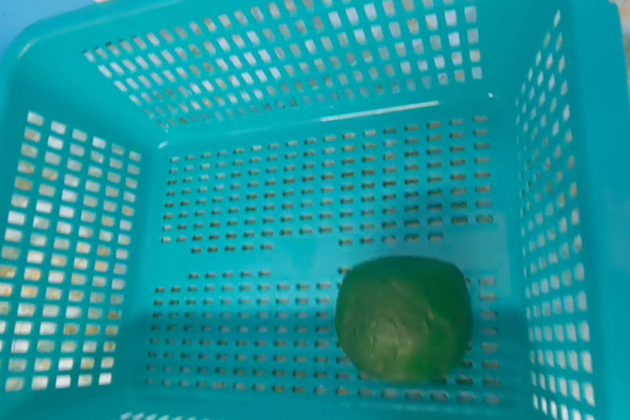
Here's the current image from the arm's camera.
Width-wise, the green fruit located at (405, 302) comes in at 2.7 in.
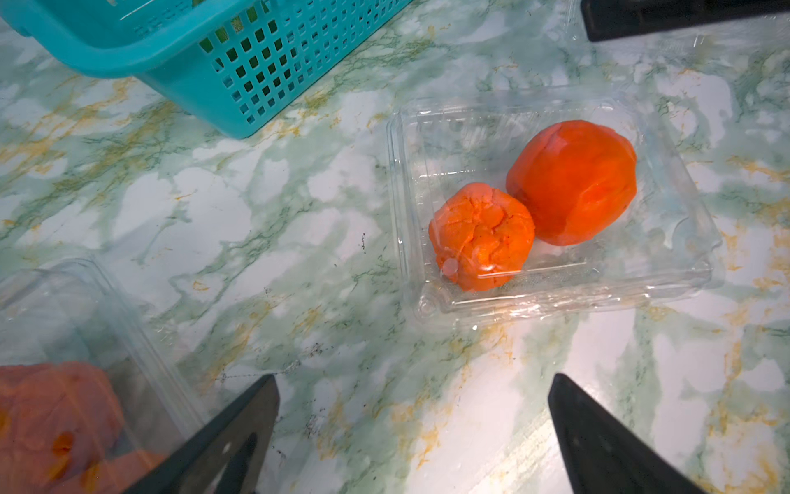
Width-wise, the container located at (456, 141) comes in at 10.2 in.
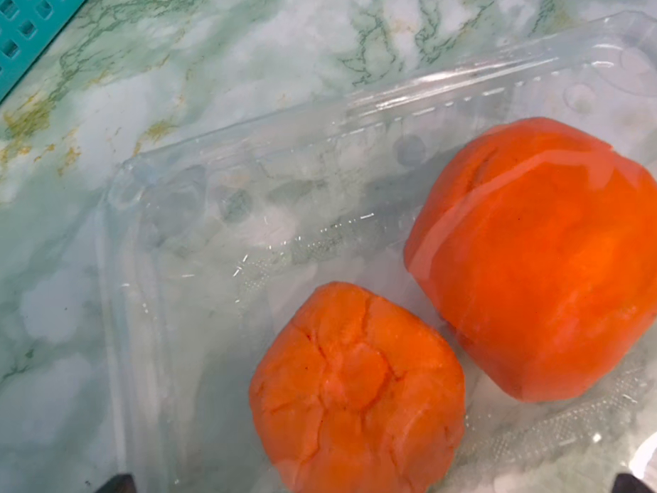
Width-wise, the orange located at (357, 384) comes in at 2.3 in.
